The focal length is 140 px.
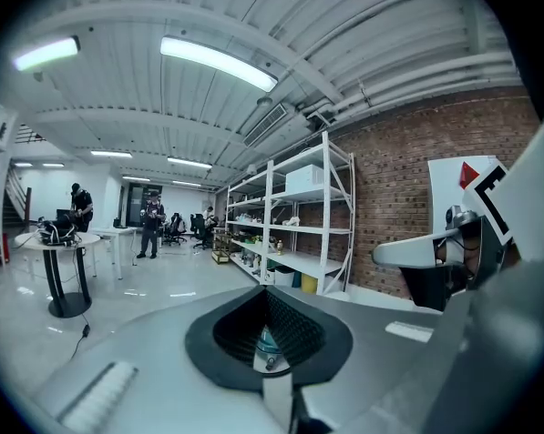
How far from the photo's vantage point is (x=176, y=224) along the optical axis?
414.9 cm

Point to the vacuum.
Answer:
[266, 337]

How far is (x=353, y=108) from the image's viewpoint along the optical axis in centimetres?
134.3

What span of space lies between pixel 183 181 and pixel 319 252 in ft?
18.398

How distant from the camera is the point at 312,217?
2.100 metres

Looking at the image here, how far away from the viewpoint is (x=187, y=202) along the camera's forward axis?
5207mm

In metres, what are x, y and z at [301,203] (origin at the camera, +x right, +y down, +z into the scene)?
(0.489, -0.230, 2.280)

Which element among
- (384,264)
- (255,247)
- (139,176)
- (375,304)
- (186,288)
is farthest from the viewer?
(139,176)

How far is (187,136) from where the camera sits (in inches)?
99.26

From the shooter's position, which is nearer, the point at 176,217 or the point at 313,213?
the point at 313,213

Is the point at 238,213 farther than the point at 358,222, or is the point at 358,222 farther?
the point at 238,213

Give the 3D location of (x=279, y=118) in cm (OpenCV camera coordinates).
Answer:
(12.1, -145.3, 178.9)

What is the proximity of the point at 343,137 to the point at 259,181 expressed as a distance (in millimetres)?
1630

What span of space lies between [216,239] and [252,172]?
204.2 cm

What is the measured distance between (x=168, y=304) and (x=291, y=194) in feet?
6.401

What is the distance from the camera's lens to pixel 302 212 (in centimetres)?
224.0

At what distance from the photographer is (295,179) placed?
1605mm

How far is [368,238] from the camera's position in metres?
1.422
